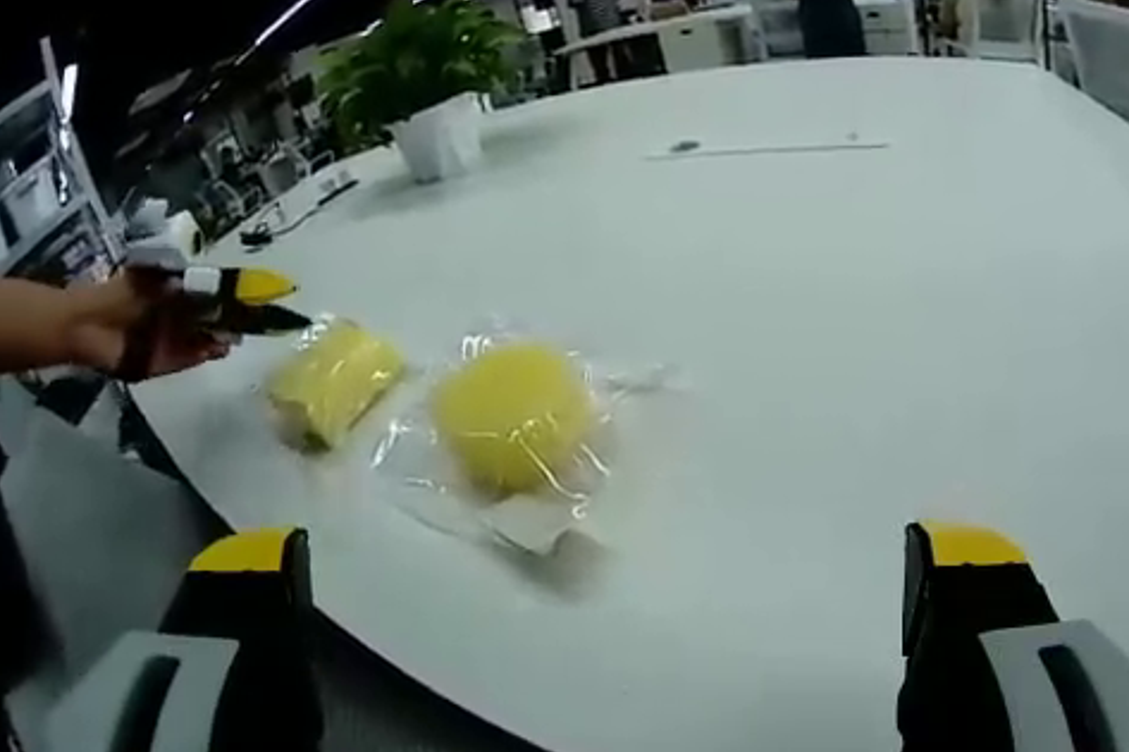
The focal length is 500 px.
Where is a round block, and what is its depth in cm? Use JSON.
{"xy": [511, 416], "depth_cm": 23.4}
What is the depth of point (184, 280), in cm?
30.1
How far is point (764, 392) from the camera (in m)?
0.255
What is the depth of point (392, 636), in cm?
18.5
